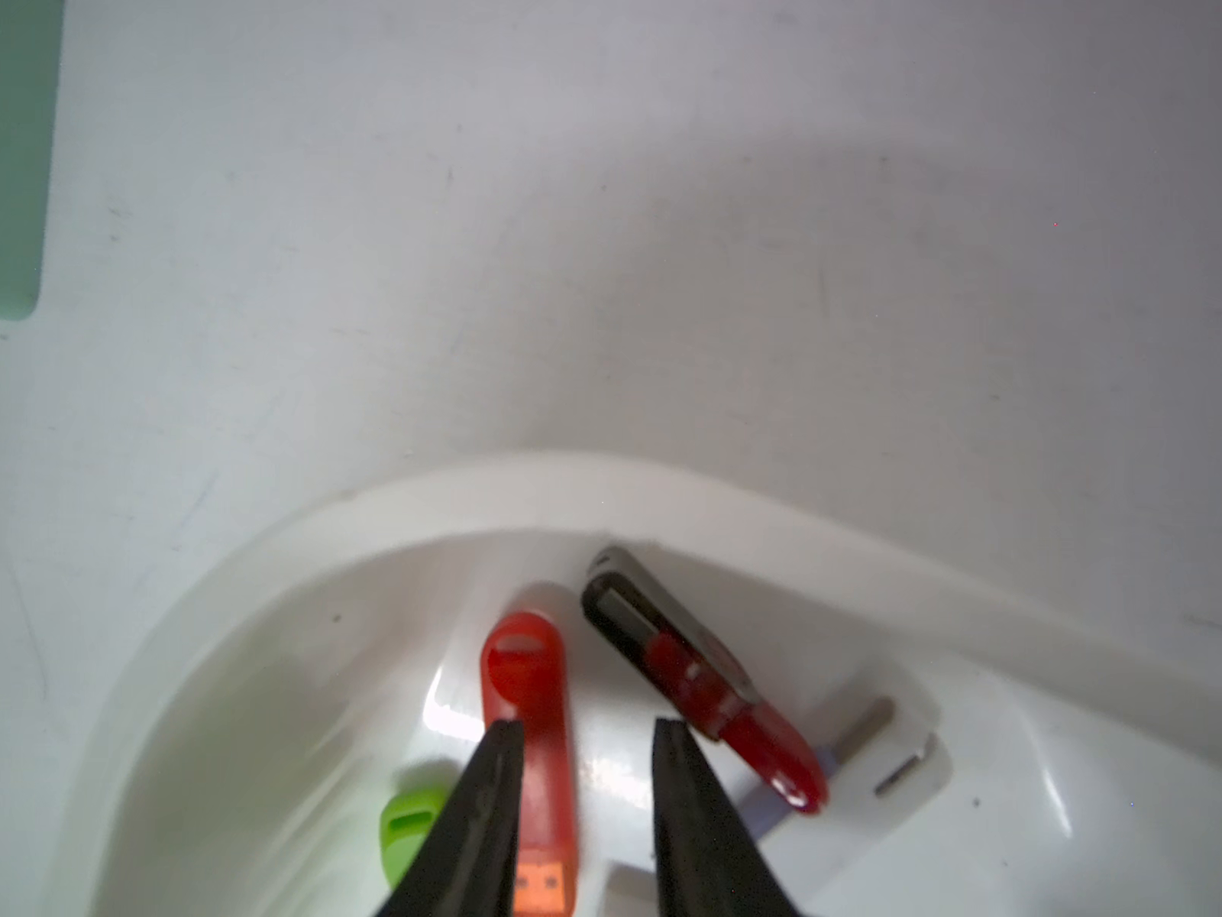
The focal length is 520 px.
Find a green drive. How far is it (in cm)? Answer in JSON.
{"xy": [407, 825], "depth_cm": 11.1}
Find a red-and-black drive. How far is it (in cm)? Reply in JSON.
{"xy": [695, 675], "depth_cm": 9.7}
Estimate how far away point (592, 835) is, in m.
0.12
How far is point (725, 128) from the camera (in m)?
0.10
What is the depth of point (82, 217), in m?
0.11
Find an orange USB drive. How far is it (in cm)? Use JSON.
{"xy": [528, 683], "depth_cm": 10.4}
